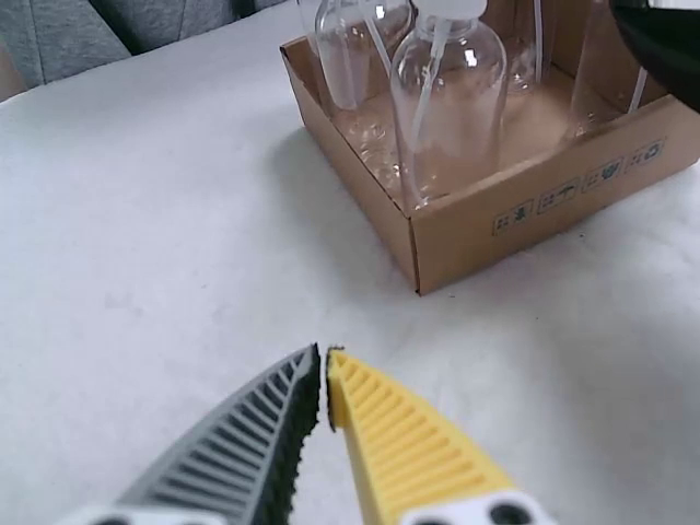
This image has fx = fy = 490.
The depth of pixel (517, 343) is 8 in.
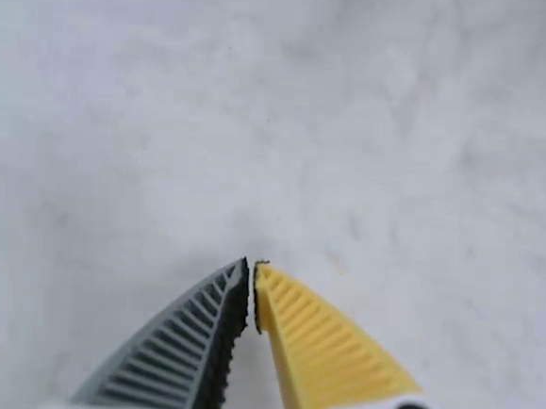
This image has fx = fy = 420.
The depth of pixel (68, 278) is 7 in.
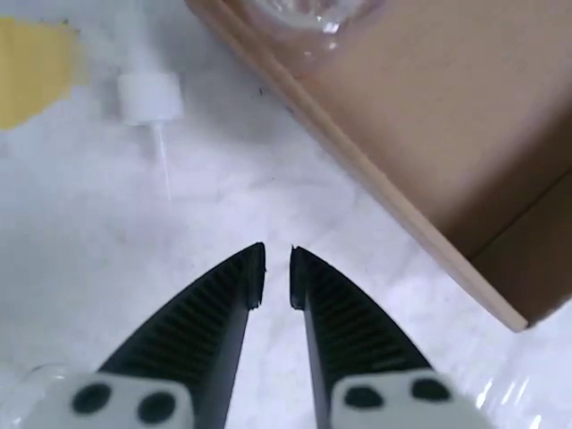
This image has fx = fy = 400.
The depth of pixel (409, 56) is 7 in.
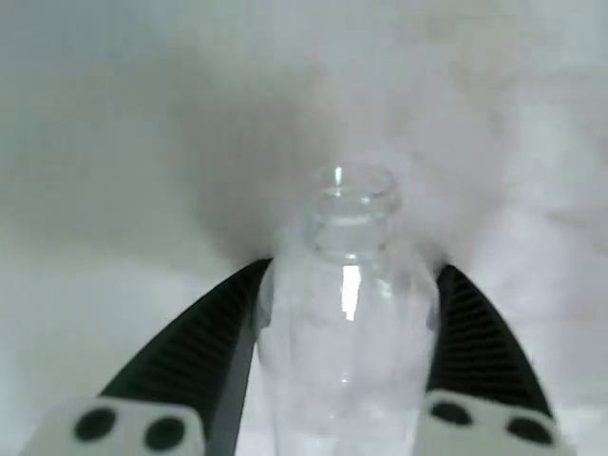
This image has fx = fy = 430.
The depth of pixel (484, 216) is 5 in.
